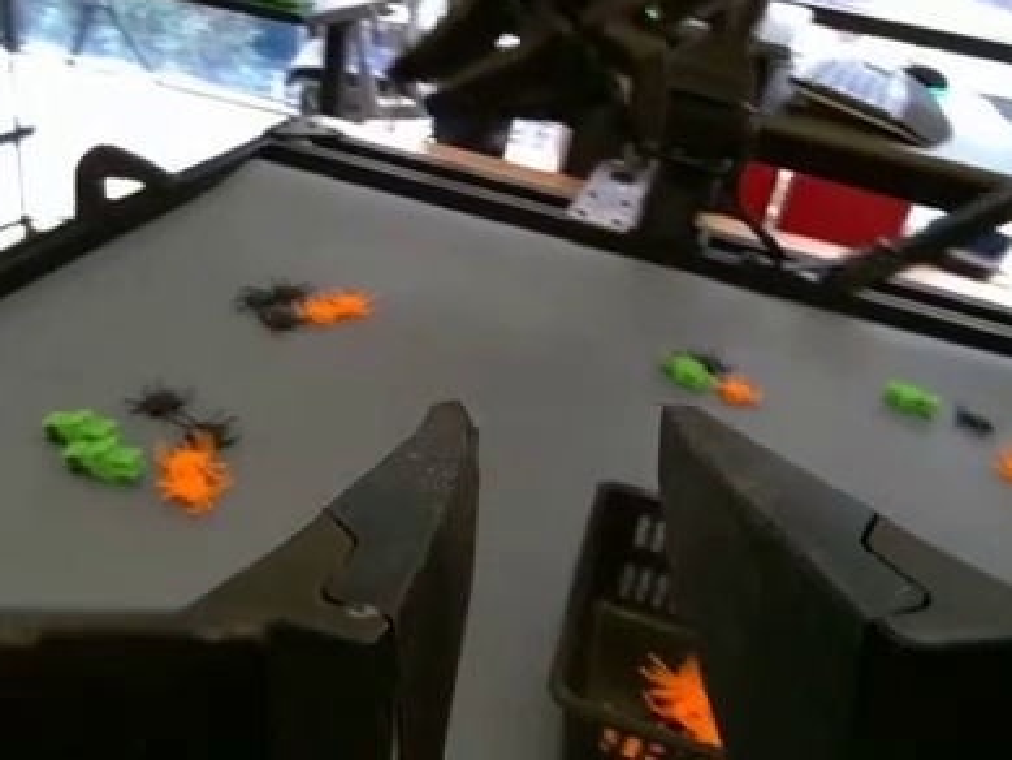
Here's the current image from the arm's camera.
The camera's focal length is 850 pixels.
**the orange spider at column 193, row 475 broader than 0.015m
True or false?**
true

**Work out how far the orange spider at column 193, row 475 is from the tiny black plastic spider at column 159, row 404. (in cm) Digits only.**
6.0

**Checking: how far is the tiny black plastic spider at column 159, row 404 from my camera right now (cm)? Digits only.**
42.4

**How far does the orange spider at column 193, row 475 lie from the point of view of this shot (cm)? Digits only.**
38.0

